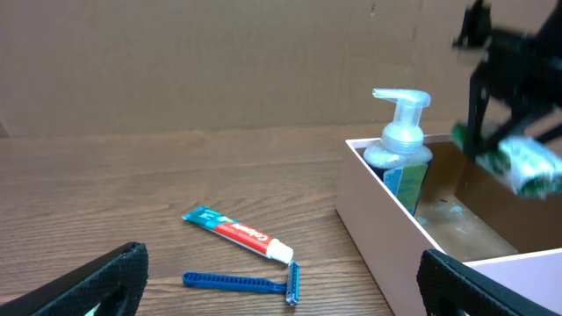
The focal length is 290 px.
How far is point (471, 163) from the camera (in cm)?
37.6
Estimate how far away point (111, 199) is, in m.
0.394
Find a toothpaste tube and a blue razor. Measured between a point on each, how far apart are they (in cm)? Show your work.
Toothpaste tube: at (205, 218), depth ≈ 34.7 cm
Blue razor: at (196, 280), depth ≈ 27.4 cm
Offset across the image ≈ 4.6 cm
Depth offset = 34.7 - 27.4 = 7.3 cm
Total distance = √(offset across the image² + depth offset²) = √(4.6² + 7.3²) = 8.6 cm
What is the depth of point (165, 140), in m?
0.556
